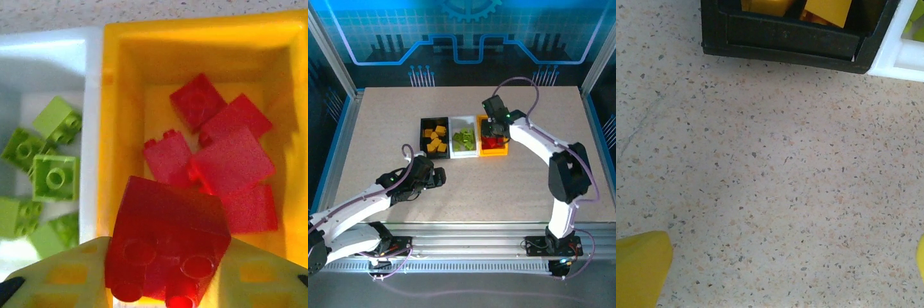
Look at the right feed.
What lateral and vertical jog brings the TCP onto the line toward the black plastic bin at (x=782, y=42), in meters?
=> 0.01 left, 0.06 up
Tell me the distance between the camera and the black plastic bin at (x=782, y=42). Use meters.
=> 0.16
